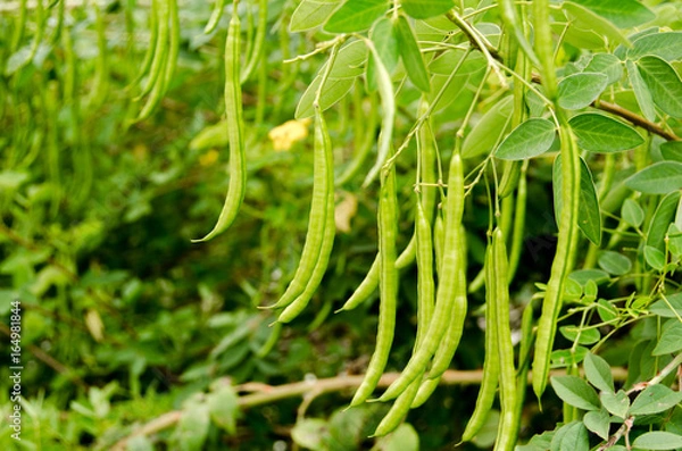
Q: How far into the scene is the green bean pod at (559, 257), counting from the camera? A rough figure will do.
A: The green bean pod at (559, 257) sits about 0.49 m away.
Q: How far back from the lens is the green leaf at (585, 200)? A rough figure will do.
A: The camera is 0.53 m from the green leaf at (585, 200).
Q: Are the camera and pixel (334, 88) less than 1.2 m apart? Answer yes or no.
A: yes
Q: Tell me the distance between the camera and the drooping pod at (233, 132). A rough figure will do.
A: Close to 0.55 m.
